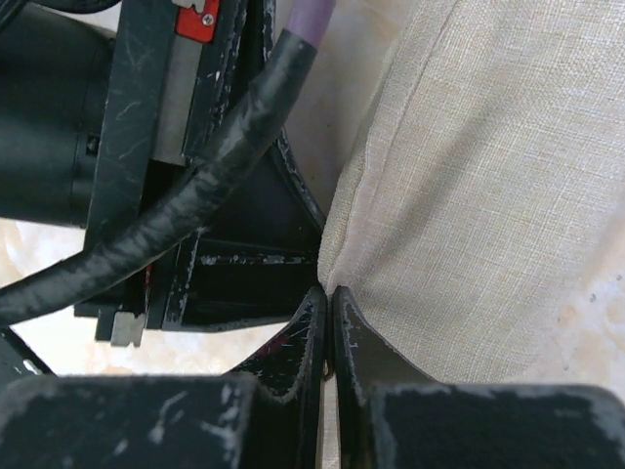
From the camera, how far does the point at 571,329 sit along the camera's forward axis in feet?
0.518

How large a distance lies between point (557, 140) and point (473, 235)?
0.041 meters

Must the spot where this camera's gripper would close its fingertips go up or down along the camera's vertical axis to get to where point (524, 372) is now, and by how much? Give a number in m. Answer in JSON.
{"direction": "down", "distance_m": 0.035}

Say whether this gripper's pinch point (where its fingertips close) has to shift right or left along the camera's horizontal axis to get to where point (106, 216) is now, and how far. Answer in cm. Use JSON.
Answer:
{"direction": "left", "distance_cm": 5.4}

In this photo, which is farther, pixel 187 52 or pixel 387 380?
pixel 187 52

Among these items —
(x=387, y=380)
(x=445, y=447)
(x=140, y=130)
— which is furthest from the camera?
(x=140, y=130)

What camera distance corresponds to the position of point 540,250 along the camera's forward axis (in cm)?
13.6

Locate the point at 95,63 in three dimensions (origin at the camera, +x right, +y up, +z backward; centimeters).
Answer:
(-5.1, 4.0, -10.2)

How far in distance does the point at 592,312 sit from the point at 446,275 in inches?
2.52

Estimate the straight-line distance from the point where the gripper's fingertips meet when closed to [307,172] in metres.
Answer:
0.058

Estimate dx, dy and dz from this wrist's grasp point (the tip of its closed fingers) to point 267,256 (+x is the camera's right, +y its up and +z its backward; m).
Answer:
(-0.021, 0.015, 0.013)

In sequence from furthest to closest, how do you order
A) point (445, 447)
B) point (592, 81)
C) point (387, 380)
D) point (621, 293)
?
point (621, 293), point (592, 81), point (387, 380), point (445, 447)

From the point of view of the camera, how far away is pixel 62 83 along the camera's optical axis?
0.327 ft

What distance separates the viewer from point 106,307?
106 mm

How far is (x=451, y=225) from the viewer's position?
0.143 metres

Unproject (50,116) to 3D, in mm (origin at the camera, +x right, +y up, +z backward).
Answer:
(-59, 27, -100)

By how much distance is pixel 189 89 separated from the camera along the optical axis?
101 mm

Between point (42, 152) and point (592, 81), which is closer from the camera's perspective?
point (42, 152)

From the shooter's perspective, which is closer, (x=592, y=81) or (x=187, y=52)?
(x=187, y=52)

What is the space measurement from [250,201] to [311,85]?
0.071 metres

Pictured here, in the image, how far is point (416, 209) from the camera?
14.5 cm

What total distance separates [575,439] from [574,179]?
127 millimetres

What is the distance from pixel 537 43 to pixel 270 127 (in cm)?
10.0

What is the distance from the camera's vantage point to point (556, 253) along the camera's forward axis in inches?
5.35

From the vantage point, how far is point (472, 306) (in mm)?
145

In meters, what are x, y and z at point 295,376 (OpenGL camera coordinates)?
(-0.003, -0.025, -0.074)

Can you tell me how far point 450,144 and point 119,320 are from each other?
0.113 m
